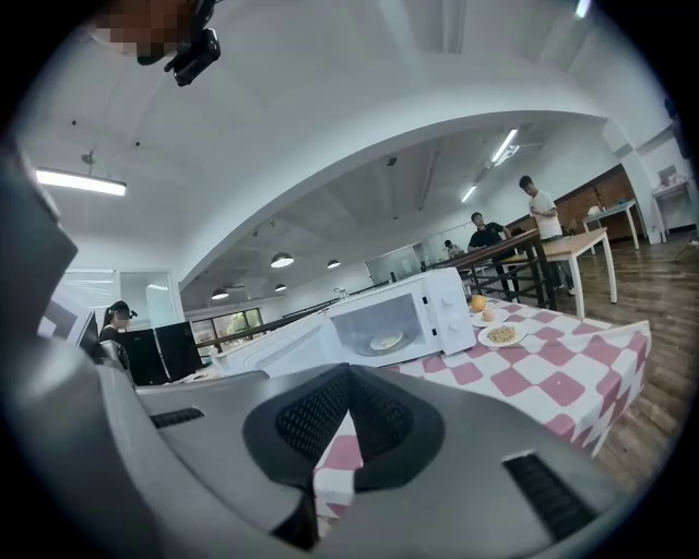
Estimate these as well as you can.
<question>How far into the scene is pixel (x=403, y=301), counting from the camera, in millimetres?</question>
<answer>Its depth is about 534 mm.</answer>
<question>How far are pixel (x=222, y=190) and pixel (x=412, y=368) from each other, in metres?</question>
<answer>Straight line: 2.551 m.</answer>
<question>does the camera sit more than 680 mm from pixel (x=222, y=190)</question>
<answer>yes</answer>
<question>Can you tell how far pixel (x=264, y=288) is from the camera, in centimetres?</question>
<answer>I'd estimate 465.3 cm.</answer>
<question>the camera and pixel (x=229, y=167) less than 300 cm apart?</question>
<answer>yes</answer>
